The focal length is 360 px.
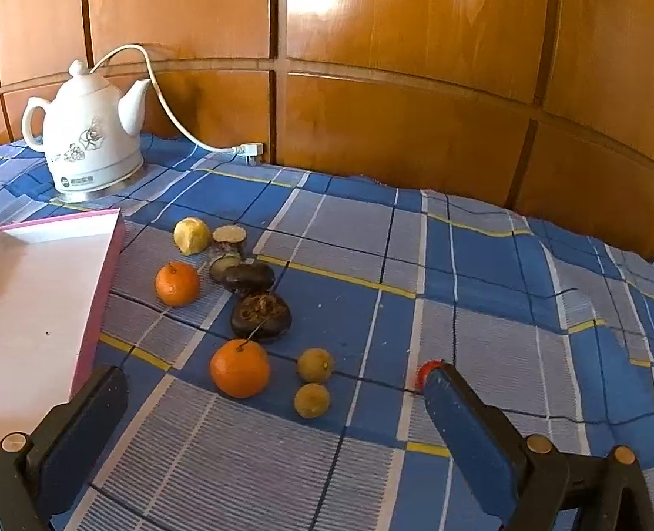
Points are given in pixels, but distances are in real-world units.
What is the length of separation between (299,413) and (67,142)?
44.2 cm

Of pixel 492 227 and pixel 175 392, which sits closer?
pixel 175 392

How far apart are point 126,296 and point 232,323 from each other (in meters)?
0.112

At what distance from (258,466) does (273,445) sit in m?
0.018

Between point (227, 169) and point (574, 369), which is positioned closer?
point (574, 369)

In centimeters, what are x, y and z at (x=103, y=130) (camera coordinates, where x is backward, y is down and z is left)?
(-38.9, -18.3, 29.3)

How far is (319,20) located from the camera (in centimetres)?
41.9

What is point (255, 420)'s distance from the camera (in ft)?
0.753

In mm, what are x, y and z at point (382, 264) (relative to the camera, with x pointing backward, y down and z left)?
(-380, -1, -59)

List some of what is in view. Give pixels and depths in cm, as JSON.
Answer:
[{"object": "empty pink-rimmed tray", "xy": [101, 284], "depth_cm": 27.3}, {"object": "table", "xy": [489, 319], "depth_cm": 33.2}]

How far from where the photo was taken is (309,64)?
0.469m

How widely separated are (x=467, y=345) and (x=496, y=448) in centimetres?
25.4

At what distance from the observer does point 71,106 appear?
14.14 inches

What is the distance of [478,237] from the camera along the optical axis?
1.445 ft

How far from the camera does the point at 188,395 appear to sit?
0.771 ft

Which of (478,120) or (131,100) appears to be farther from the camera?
(478,120)

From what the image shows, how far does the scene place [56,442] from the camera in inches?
2.26

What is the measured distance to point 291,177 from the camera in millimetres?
511
